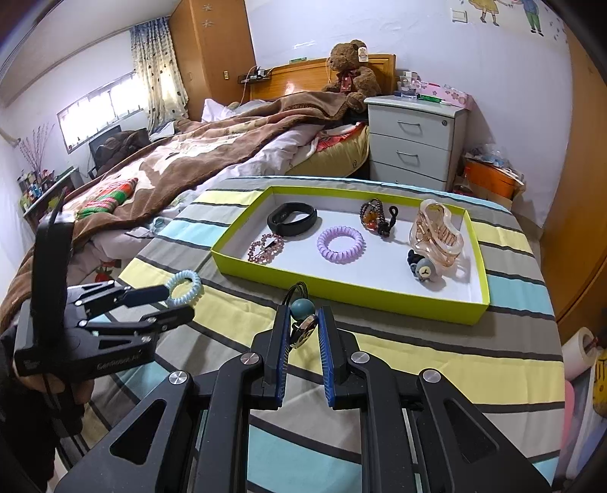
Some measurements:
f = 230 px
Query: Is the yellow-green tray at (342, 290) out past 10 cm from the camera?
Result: Yes
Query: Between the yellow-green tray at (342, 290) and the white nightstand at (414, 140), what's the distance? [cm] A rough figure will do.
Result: Roughly 90 cm.
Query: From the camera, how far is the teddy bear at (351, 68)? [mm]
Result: 908 mm.
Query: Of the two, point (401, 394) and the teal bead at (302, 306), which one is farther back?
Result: That's the teal bead at (302, 306).
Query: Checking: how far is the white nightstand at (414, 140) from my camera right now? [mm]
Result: About 808 mm.
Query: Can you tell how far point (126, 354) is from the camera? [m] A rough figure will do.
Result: About 0.11 m from the camera.
